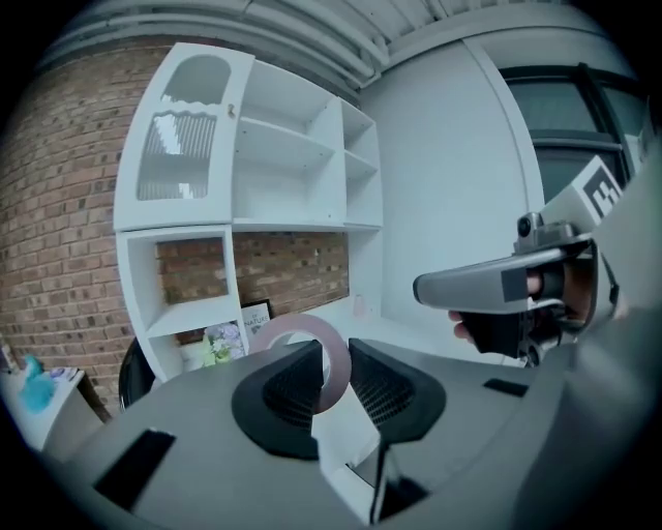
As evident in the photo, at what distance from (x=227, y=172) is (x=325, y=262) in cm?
71.7

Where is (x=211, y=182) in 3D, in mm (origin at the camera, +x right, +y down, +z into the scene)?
(-298, -196, 303)

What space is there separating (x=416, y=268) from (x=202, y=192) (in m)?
1.137

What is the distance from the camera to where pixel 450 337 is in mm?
813

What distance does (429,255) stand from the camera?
3.008ft

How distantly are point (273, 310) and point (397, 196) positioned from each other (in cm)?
108.2

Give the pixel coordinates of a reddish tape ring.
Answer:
[303,323]

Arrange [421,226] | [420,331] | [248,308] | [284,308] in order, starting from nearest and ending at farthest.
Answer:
[248,308]
[420,331]
[284,308]
[421,226]

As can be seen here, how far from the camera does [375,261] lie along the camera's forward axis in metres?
0.859

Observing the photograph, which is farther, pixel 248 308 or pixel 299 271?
pixel 299 271

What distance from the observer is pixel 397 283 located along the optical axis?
1.094 m

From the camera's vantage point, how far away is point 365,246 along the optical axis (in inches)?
35.35

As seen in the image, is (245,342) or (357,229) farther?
(357,229)

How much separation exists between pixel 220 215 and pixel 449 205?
1.096 meters

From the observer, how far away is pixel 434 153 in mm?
778

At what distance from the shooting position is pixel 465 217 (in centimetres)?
72.6

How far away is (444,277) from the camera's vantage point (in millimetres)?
94

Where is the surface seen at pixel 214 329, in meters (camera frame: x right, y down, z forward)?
(-0.348, 0.197, 0.376)
